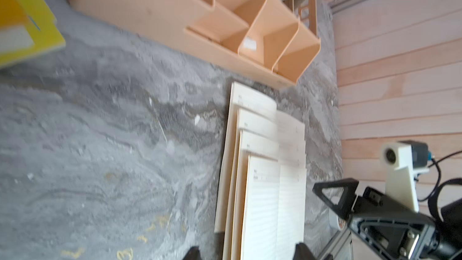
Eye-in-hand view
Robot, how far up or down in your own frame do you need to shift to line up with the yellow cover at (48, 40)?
0.078 m up in the wrist view.
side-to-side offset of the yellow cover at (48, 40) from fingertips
That's 0.141 m left.
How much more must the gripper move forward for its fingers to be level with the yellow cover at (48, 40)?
Approx. 0.097 m.
